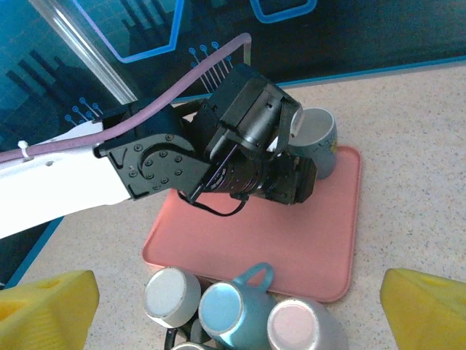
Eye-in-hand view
(1) lateral/vertical alignment correction for the mug at (x=300, y=324)
[cm]
Solution: Right by 6.4 centimetres and down by 18.1 centimetres
(2) find the forward offset of the mug at (x=300, y=324) from the fingertips along the approach axis
[cm]
Solution: 11.9 centimetres
